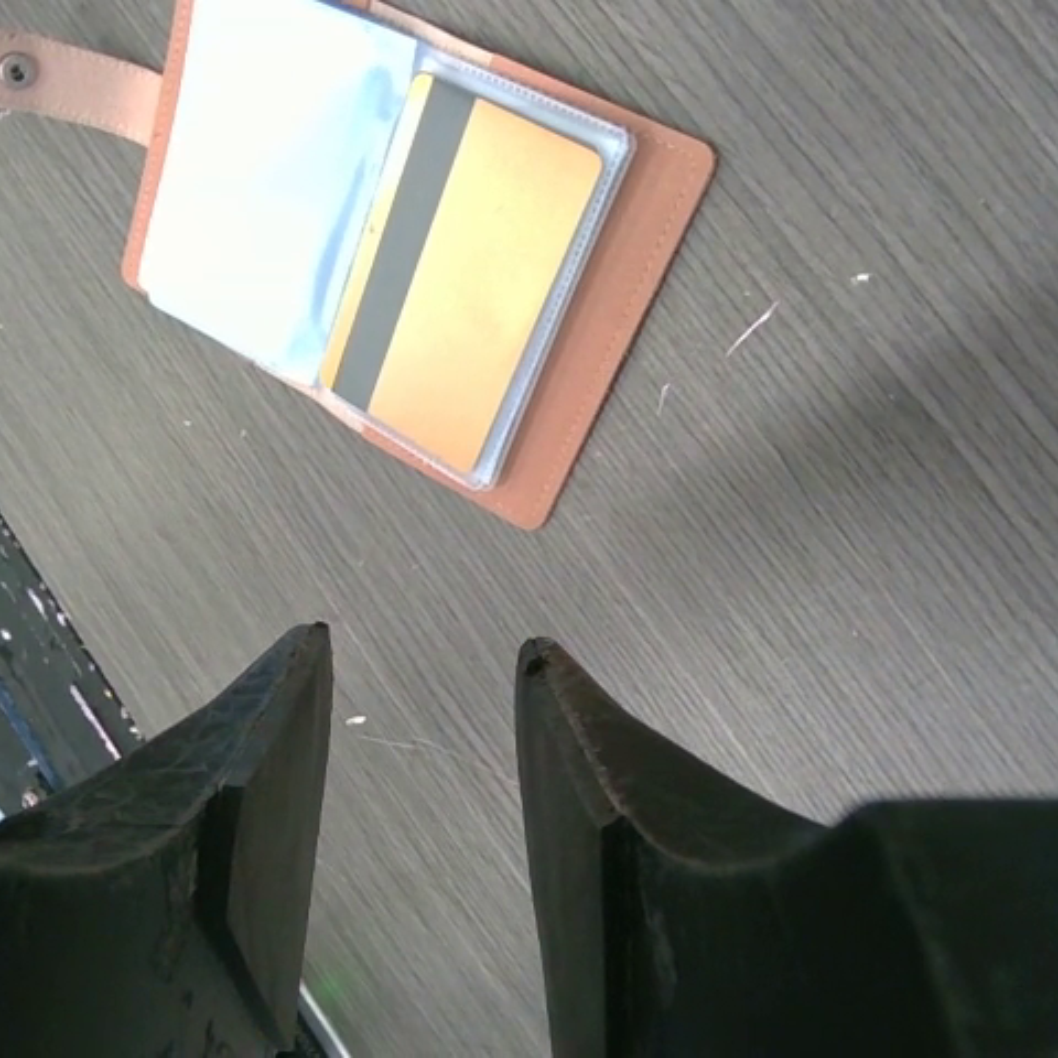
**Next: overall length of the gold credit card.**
around 84 millimetres

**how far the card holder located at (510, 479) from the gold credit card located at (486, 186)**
around 74 millimetres

